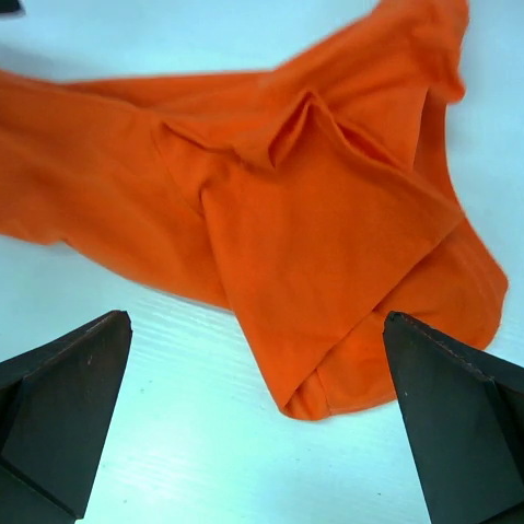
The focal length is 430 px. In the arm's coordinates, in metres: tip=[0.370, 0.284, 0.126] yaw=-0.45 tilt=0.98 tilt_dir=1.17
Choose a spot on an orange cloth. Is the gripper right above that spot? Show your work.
Orange cloth: at (283, 196)
Where the gripper would land: (273, 318)
Gap right in the picture ~ 0.008 m
Gap up in the picture ~ 0.077 m
Picture right, in the arm's axes = (cos(yaw), sin(yaw)) = (cos(-0.45), sin(-0.45)) = (0.900, -0.435)
Picture up, in the arm's axes = (-sin(yaw), cos(yaw)) = (0.435, 0.900)
Move = gap right * picture right + gap up * picture up = 0.008 * (0.900, -0.435) + 0.077 * (0.435, 0.900) = (0.041, 0.066) m
New position = tip + move = (0.370, 0.284) + (0.041, 0.066) = (0.411, 0.350) m
Length of the move = sqrt(0.041**2 + 0.066**2) = 0.078 m
Lined up (within 0.02 m)? 0.078 >= 0.02, so no
